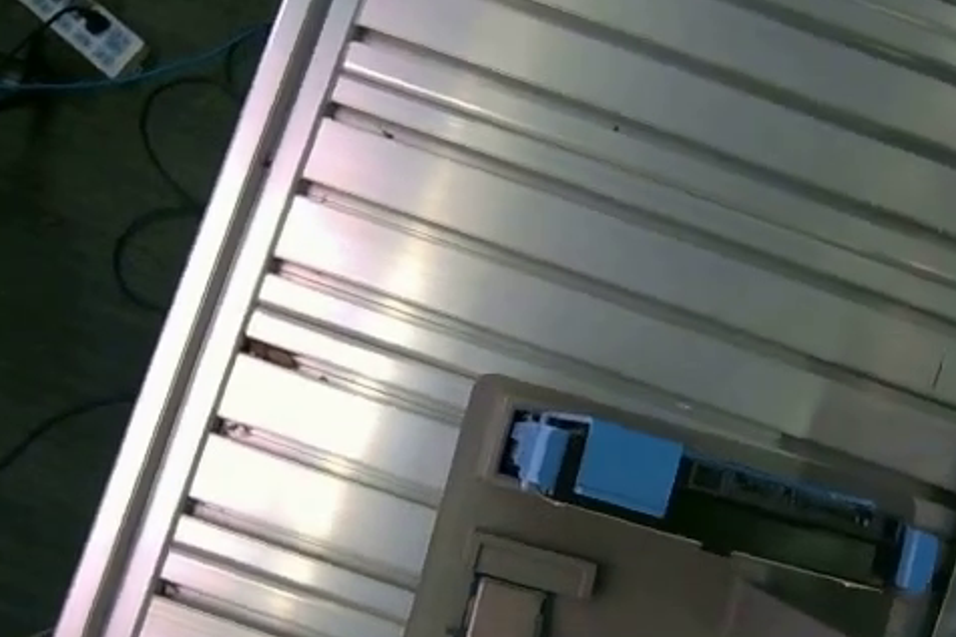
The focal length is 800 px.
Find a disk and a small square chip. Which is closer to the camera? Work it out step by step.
Disk: pixel (623, 465), depth: about 21.8 cm
Small square chip: pixel (503, 615), depth: about 35.7 cm
Depths: 21.8 < 35.7
Answer: disk
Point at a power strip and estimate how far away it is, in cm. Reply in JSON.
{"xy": [71, 13], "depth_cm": 120.1}
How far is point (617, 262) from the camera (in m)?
0.384
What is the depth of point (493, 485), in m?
0.368
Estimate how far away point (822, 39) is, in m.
0.392
